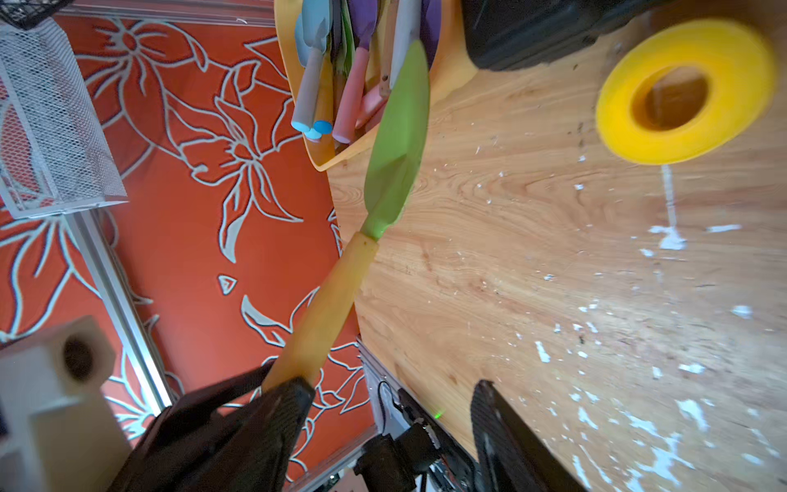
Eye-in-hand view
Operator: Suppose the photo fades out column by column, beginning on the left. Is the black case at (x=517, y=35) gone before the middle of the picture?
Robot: no
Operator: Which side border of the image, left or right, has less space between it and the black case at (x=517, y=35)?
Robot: right
